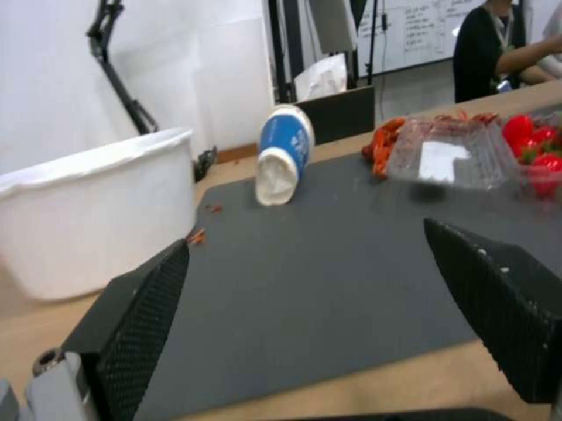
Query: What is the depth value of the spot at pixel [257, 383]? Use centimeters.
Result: 15.6 cm.
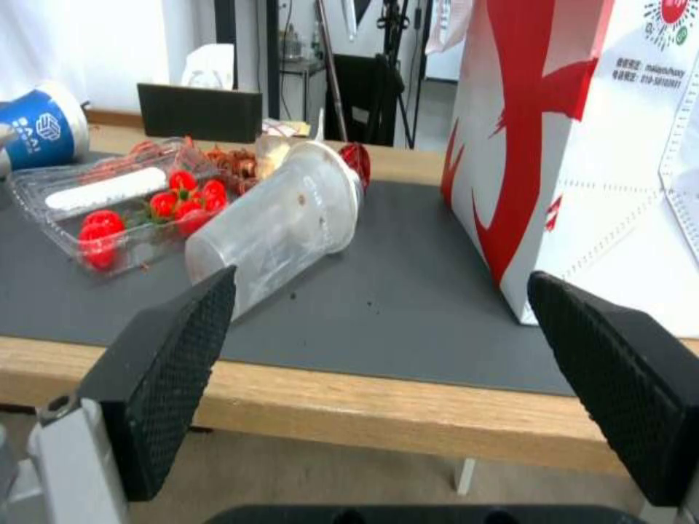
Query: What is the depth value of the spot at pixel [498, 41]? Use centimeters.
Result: 32.6 cm.
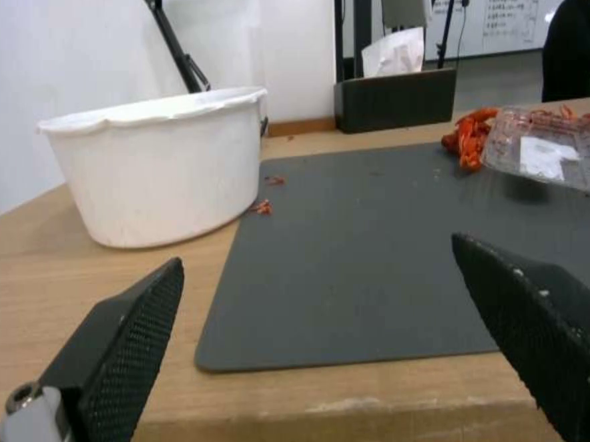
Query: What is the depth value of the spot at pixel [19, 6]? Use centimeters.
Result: 69.1 cm.
